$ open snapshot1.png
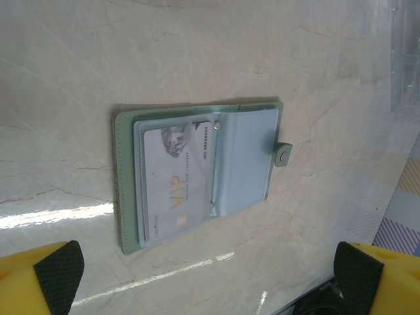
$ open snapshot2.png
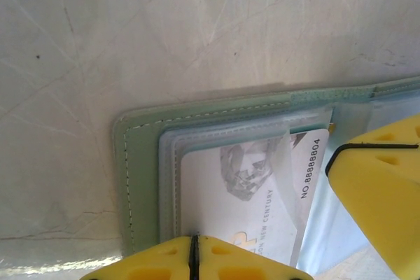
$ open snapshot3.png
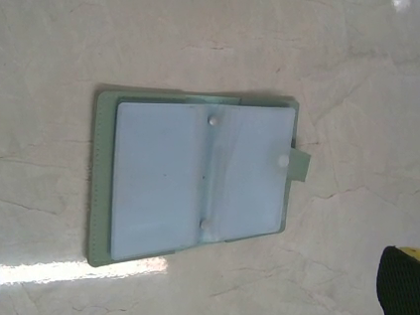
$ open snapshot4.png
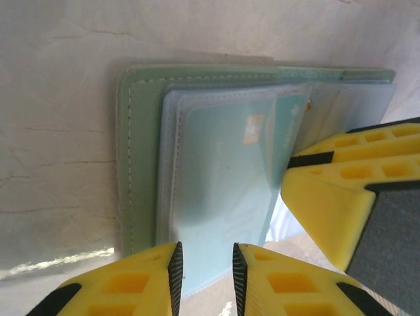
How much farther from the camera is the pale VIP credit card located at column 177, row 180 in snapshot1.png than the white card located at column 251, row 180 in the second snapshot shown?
3.7 in

